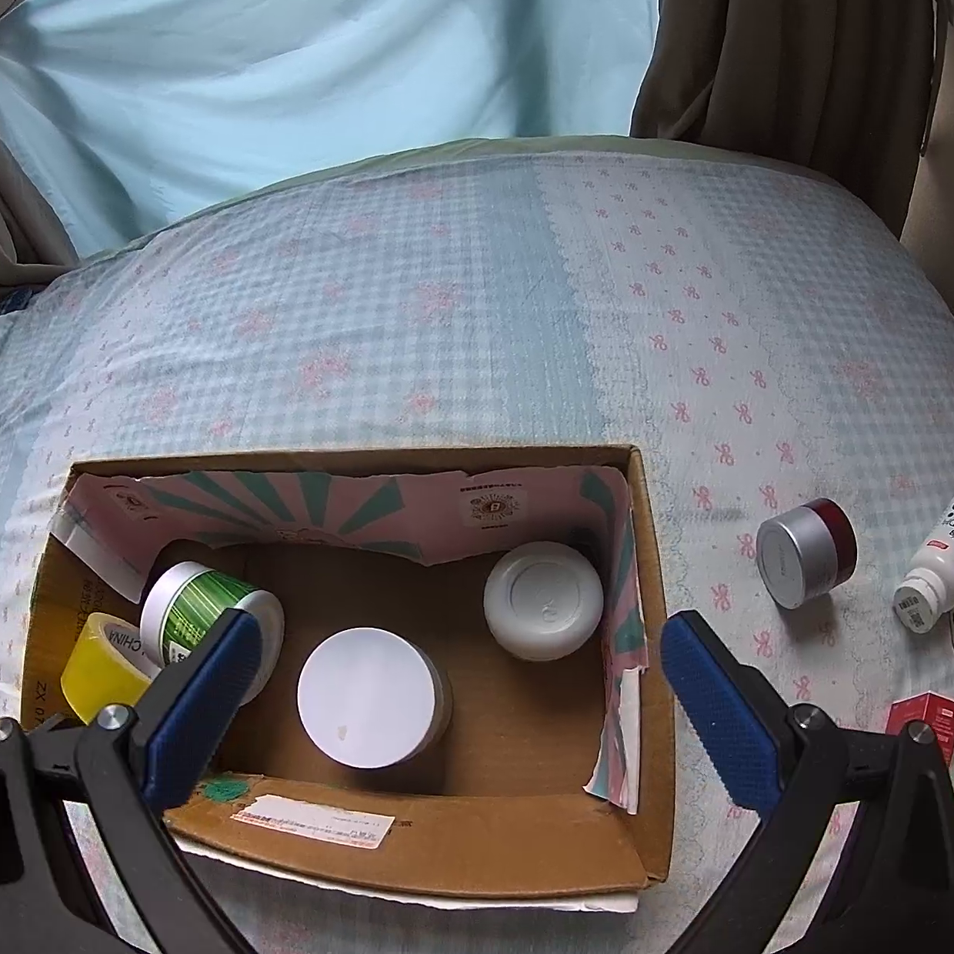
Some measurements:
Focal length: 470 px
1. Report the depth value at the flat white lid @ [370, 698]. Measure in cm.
19.8
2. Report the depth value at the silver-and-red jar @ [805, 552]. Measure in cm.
18.9
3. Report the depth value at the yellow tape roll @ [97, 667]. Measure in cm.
16.5
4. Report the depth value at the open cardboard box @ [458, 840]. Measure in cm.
14.7
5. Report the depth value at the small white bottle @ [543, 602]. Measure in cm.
20.4
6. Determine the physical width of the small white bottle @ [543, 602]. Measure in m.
0.054
